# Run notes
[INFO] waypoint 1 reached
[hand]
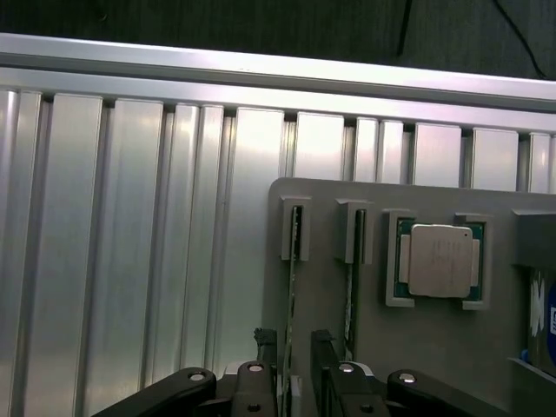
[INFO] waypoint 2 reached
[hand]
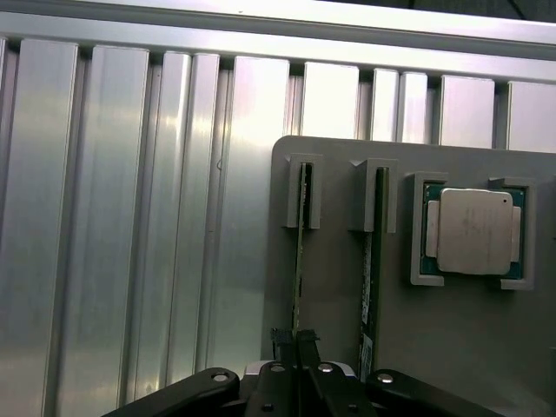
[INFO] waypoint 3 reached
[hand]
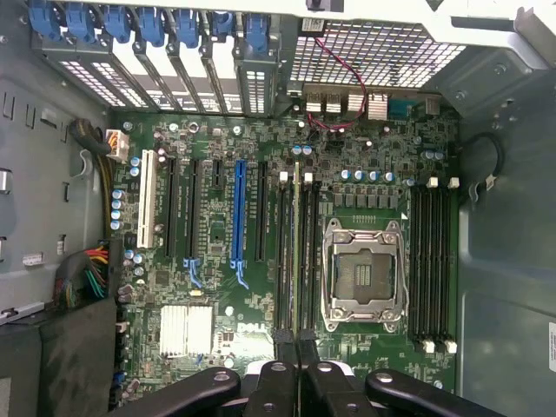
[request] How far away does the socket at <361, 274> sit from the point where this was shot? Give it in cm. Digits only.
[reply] 31.7
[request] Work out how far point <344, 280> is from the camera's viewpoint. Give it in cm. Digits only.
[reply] 31.6
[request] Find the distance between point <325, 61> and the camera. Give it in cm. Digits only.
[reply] 25.1
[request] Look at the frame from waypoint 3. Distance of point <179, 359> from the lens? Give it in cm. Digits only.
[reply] 30.8
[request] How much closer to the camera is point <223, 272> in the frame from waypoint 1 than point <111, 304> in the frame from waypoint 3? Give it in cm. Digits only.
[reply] 5.9
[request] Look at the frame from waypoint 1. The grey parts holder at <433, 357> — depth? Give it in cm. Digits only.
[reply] 21.4
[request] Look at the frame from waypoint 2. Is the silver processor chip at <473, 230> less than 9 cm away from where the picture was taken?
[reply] No
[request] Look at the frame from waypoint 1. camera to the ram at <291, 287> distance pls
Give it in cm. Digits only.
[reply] 19.5
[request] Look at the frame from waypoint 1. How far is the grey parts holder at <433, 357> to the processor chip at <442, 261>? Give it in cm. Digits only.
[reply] 6.3
